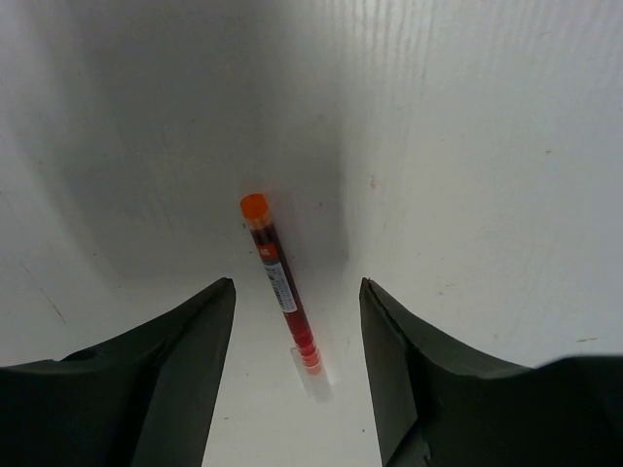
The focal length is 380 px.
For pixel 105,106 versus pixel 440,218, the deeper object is pixel 440,218.
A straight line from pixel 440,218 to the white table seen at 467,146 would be 3.2 centimetres long.
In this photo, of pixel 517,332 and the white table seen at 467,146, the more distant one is pixel 517,332.
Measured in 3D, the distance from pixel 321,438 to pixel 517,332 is 15.9 centimetres.
